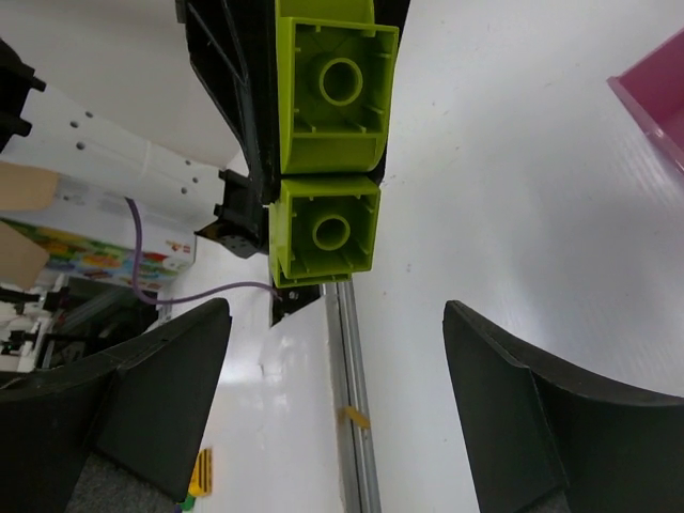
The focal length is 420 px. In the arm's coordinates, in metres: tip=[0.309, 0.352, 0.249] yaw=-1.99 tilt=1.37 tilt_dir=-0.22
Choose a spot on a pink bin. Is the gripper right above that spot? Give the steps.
Pink bin: pixel (649, 88)
Where the gripper would land: (572, 372)
Offset right in the picture ≈ 0.098 m
Offset up in the picture ≈ 0.160 m
Picture right, in the arm's axes = (cos(yaw), sin(yaw)) = (cos(-1.99), sin(-1.99)) = (-0.407, -0.913)
Picture up, in the arm's axes = (-sin(yaw), cos(yaw)) = (0.913, -0.407)
Move = offset right × picture right + offset up × picture up = 0.098 × (-0.407, -0.913) + 0.160 × (0.913, -0.407) = (0.106, -0.155) m
Goal = tip + move = (0.309, 0.352) + (0.106, -0.155) = (0.415, 0.197) m
Length of the move = √(0.106² + (-0.155)²) = 0.188 m
Lined up (within 0.02 m)? 0.188 ≥ 0.02, so no
